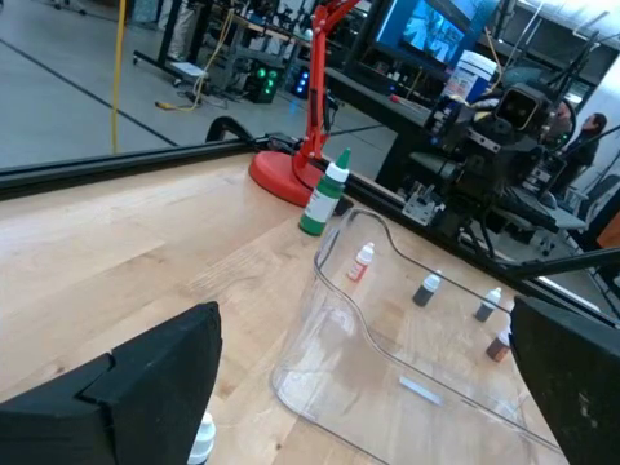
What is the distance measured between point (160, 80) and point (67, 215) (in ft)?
13.389

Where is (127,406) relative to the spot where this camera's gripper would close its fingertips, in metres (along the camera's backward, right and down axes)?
(0.044, -0.042, 0.007)

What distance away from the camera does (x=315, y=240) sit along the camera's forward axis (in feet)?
1.748

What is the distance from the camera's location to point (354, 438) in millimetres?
287

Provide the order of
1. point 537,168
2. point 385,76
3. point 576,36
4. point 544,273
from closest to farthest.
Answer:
1. point 537,168
2. point 544,273
3. point 385,76
4. point 576,36

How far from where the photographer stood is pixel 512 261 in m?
0.717

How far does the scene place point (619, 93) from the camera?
383.0cm

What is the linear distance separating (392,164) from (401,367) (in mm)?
803

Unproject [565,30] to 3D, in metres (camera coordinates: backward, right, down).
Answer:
(-3.853, 2.412, -1.912)

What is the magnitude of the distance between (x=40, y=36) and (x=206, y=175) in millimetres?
4108

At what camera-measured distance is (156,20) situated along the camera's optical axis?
5238mm

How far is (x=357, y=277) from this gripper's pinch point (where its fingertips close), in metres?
0.388

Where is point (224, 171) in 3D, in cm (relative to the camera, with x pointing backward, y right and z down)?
(-60.1, -12.2, -8.7)

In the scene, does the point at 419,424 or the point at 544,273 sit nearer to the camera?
the point at 419,424

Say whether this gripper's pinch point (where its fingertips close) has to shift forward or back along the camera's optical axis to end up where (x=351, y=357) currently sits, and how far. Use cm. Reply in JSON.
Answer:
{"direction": "forward", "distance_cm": 25.1}

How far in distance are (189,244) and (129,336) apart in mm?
136

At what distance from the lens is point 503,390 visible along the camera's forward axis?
41.1 cm

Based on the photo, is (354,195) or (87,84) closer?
(354,195)

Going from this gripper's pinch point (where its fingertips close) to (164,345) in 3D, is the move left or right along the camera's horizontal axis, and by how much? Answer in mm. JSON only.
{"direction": "left", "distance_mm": 41}

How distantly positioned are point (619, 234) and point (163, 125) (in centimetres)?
327.2

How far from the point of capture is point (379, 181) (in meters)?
1.144

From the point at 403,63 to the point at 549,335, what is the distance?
4.579 feet

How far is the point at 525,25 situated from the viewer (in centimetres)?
391.0

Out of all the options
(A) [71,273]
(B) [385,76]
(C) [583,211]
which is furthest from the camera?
(C) [583,211]

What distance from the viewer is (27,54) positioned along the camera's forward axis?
314.0 centimetres

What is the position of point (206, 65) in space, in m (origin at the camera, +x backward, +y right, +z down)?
(-4.205, -1.033, -1.667)

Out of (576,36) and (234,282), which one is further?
(576,36)
